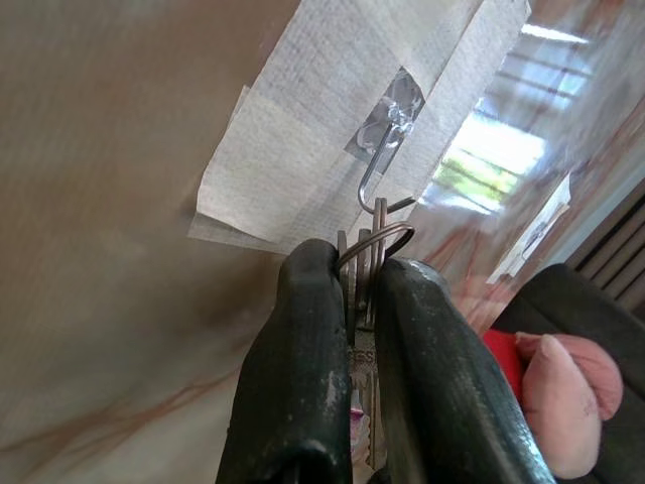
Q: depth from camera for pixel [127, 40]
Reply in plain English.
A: Its depth is about 63 millimeters.
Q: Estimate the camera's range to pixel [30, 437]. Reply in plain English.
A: That's 90 millimeters.
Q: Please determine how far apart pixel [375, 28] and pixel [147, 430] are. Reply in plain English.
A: Estimated: 121 millimeters.
